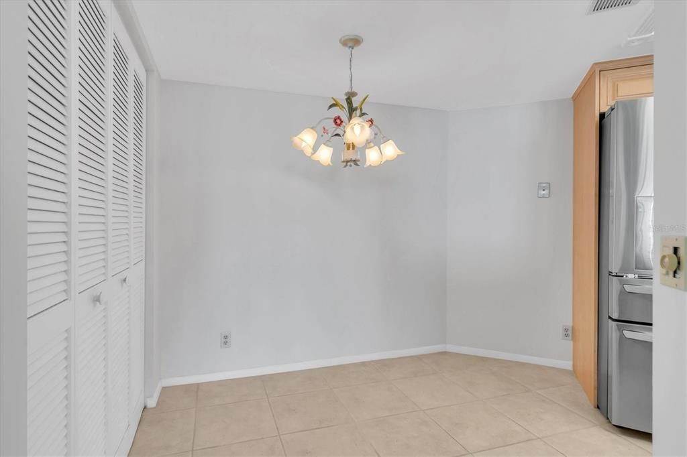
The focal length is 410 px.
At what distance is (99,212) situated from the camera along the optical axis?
158 centimetres

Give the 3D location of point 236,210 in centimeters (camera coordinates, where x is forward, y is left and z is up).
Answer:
(313, 82, 14)

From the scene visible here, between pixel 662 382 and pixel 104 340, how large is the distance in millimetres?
1823

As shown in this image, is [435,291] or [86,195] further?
[435,291]

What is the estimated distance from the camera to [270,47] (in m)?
2.46

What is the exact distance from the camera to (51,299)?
1103 mm

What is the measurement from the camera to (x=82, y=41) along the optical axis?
137 cm

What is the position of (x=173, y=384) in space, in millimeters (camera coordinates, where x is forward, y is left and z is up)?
(2996, 1251, -1147)

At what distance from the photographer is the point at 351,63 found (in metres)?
2.63

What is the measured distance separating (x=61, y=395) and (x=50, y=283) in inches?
13.8

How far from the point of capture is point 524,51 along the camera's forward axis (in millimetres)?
2514

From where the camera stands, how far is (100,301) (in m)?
1.54

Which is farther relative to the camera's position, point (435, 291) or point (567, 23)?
point (435, 291)

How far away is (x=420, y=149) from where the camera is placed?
372 centimetres

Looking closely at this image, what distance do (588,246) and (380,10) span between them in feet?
7.02

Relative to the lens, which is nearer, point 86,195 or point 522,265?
point 86,195

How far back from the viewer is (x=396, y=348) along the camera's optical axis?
367 centimetres

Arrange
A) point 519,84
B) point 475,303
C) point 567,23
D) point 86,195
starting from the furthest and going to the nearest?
point 475,303 → point 519,84 → point 567,23 → point 86,195

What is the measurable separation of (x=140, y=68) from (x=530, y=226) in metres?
3.18

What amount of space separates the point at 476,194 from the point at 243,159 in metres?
2.08

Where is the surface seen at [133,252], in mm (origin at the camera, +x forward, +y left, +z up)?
(2279, 1173, -133)

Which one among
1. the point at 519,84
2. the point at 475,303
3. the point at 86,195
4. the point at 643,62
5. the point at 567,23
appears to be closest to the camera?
the point at 86,195

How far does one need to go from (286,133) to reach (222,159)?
547mm
